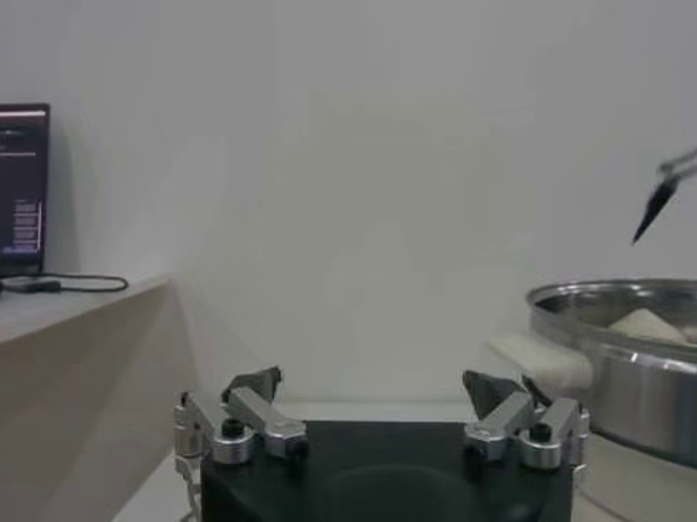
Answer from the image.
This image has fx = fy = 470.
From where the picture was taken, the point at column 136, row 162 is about 718 mm away.
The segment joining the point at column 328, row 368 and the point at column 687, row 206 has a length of 587 mm.
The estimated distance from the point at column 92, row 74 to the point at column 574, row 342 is 753 mm.
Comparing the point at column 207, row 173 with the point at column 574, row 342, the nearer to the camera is the point at column 574, row 342.
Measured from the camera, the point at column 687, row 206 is 673 mm away.
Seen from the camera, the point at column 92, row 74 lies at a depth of 713 mm.
